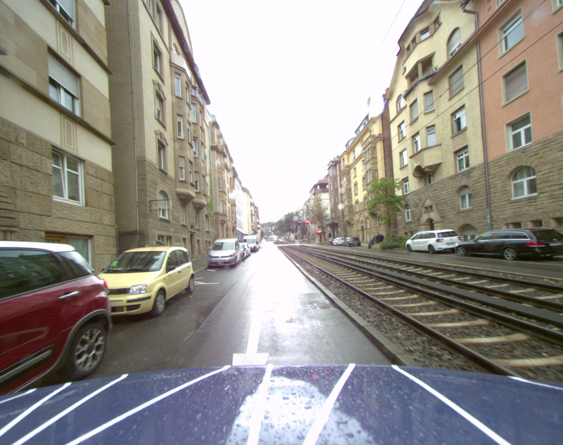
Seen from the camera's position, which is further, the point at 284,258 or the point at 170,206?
the point at 284,258

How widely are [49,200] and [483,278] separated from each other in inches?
575

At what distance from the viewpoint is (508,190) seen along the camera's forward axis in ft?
56.7

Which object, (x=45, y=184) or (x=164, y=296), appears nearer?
(x=164, y=296)

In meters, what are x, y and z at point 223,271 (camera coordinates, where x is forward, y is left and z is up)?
(13.39, 3.33, -2.83)

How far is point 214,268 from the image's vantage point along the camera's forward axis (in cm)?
1537

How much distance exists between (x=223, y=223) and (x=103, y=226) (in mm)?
24801

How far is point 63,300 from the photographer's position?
8.31 ft

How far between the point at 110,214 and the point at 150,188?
13.4 feet

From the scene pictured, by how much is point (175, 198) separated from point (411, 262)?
16000 mm

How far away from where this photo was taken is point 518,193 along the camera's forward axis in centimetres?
1725

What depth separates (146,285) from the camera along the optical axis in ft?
16.0

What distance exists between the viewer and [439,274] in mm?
10005

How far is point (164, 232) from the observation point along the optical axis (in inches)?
605

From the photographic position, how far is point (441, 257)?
16421mm

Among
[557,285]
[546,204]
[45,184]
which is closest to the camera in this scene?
[557,285]

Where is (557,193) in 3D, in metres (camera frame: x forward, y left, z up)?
(14.47, -15.34, 1.53)

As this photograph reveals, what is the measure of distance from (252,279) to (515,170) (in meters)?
18.6

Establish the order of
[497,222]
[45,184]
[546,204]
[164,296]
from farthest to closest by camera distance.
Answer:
1. [497,222]
2. [546,204]
3. [45,184]
4. [164,296]

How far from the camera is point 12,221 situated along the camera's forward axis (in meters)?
6.12

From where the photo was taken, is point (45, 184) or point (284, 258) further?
point (284, 258)

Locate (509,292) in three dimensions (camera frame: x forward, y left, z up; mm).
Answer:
(6962, -6368, -1973)

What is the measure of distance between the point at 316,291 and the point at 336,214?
50654mm
